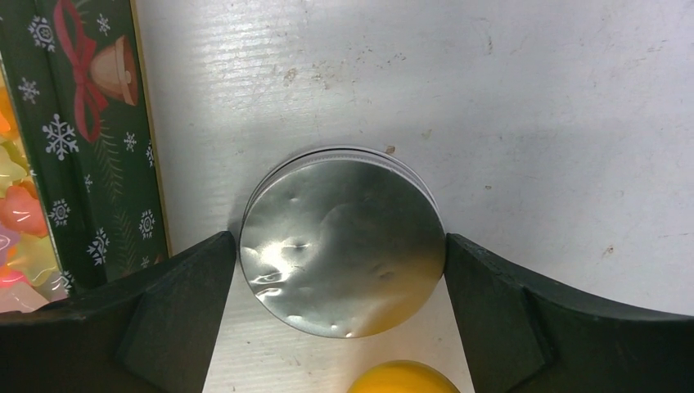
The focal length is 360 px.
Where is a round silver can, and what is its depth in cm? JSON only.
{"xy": [343, 237], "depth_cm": 13.4}
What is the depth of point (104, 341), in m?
0.068
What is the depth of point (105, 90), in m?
0.105
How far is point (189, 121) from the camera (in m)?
0.132
